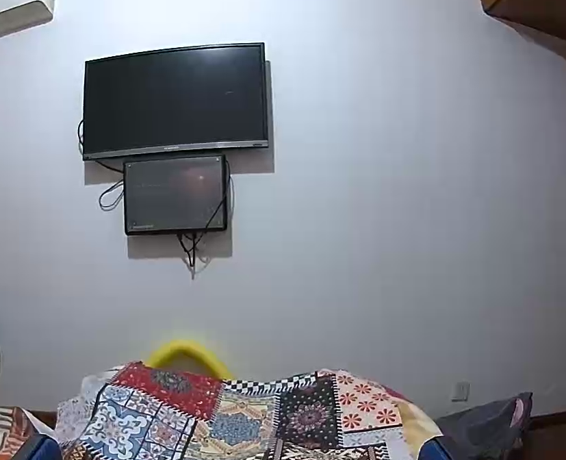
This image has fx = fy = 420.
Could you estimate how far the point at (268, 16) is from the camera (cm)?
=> approx. 164.8 centimeters
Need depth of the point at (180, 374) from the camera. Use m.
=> approx. 1.012 meters
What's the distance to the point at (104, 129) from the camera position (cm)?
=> approx. 153.0 centimeters
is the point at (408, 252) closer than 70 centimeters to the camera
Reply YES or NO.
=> NO
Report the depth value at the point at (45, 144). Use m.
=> approx. 1.581 meters
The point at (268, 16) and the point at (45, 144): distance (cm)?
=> approx. 107.7 centimeters
